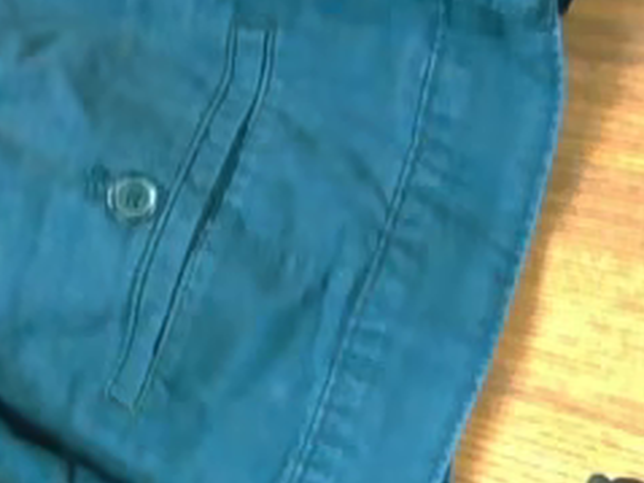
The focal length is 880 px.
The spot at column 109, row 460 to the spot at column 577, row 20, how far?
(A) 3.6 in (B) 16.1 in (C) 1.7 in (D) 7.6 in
D

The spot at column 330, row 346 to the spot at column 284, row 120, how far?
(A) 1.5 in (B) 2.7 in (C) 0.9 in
B

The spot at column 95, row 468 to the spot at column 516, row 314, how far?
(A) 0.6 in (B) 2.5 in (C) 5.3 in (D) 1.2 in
C

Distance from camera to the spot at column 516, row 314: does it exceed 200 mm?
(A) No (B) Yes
B

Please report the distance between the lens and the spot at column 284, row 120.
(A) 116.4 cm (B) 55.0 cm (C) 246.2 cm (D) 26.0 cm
D

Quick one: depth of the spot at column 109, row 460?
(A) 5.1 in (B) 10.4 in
B

